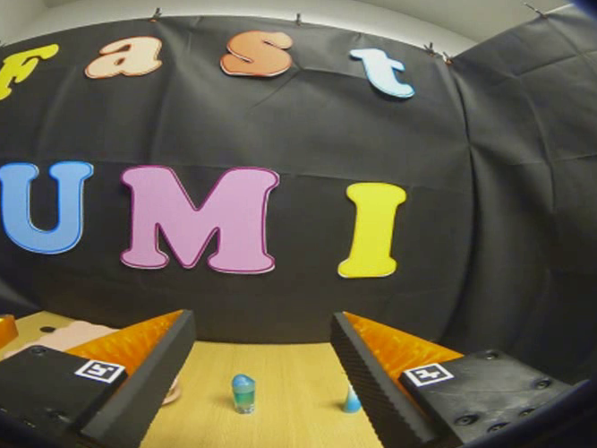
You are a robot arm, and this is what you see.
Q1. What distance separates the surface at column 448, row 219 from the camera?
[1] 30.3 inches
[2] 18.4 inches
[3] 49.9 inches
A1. 1

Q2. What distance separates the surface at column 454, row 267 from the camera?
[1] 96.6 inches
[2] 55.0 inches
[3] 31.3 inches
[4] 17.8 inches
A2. 3

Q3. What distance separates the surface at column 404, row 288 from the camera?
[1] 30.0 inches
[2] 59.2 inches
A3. 1

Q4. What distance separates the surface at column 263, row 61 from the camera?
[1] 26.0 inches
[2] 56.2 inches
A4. 1

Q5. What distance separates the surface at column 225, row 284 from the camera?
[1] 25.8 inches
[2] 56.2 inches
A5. 1

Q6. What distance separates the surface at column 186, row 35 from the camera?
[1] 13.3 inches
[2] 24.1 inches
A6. 2

